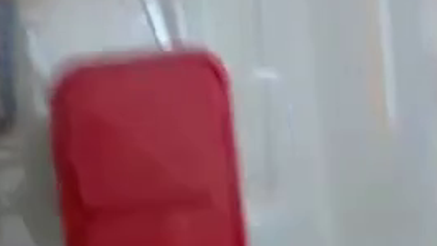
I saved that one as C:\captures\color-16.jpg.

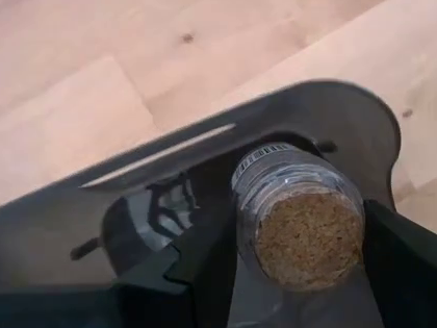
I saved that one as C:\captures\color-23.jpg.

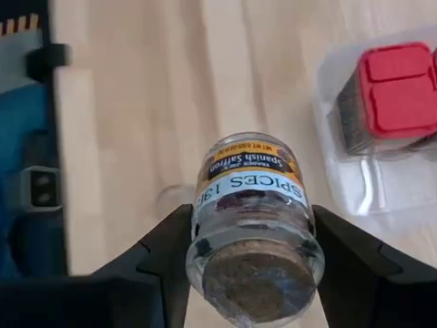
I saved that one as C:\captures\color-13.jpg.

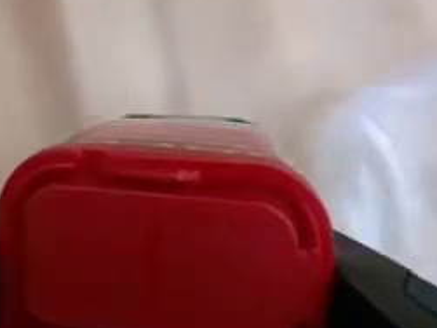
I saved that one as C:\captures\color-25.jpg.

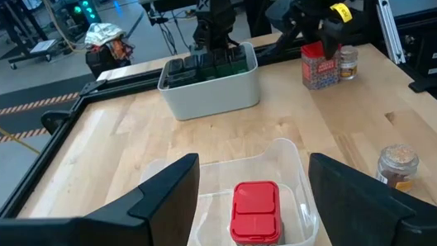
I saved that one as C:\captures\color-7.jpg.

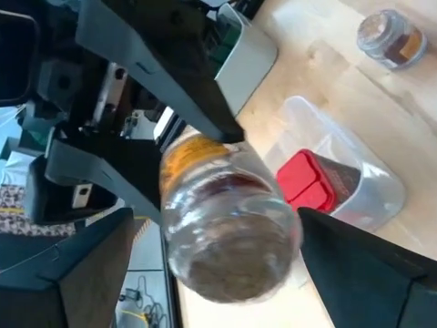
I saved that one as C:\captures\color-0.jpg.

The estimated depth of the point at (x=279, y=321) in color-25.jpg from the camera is 8.0 cm.
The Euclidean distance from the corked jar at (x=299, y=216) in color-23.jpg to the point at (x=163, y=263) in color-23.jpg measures 3.8 cm.
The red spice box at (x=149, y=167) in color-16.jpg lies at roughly 13.3 cm from the camera.
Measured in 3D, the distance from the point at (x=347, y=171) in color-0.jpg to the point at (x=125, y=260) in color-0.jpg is 26.3 cm.
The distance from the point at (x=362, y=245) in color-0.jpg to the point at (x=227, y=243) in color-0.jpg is 3.5 cm.
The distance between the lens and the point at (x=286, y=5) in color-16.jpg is 24.2 cm.
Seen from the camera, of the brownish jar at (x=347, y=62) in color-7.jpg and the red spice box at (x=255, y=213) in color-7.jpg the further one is the brownish jar.
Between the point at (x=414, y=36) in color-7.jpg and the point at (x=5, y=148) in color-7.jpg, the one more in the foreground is the point at (x=414, y=36) in color-7.jpg.
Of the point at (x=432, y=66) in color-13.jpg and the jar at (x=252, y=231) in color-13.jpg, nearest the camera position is the jar at (x=252, y=231) in color-13.jpg.
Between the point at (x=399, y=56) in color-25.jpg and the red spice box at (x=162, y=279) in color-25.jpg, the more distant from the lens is the point at (x=399, y=56) in color-25.jpg.
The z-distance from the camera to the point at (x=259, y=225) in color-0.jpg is 7.5 cm.
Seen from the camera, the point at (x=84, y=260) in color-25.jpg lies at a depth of 7.7 cm.
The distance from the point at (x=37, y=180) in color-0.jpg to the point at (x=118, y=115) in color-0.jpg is 5.9 cm.
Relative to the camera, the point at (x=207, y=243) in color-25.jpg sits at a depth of 7.7 cm.
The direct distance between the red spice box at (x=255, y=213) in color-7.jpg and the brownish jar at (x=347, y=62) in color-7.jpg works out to 38.7 cm.
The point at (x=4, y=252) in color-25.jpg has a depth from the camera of 7.8 cm.
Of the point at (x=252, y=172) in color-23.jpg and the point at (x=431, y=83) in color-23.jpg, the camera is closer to the point at (x=252, y=172) in color-23.jpg.
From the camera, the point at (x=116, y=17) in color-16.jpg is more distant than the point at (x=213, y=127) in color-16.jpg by 8.4 cm.
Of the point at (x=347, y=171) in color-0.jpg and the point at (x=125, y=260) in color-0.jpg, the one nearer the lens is the point at (x=125, y=260) in color-0.jpg.
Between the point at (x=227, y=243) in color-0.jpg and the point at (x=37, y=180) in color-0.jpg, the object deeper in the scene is the point at (x=37, y=180) in color-0.jpg.
